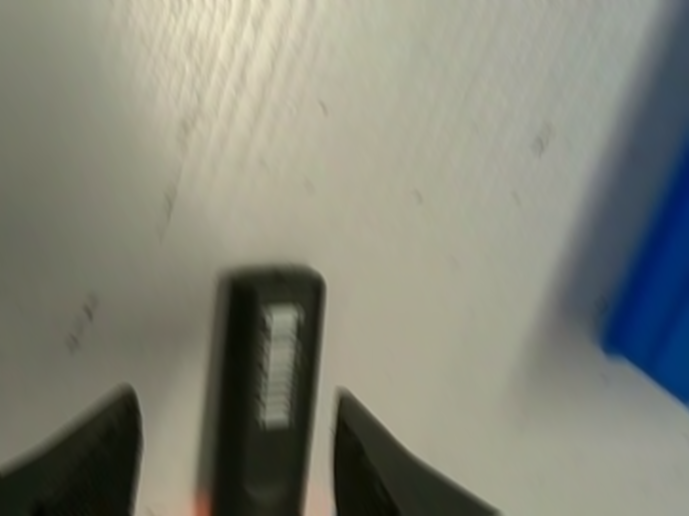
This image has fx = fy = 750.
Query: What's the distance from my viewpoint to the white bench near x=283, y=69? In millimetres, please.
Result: about 166 millimeters
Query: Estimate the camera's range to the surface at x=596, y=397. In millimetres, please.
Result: about 252 millimeters
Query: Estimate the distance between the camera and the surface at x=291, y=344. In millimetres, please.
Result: about 183 millimeters
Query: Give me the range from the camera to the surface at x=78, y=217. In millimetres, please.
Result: about 161 millimeters
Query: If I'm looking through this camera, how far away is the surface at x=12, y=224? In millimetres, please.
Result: about 156 millimeters
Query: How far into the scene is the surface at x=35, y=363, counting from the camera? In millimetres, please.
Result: about 170 millimeters
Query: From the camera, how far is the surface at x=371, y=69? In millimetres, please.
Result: about 175 millimeters
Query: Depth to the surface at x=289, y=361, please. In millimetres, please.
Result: about 184 millimeters
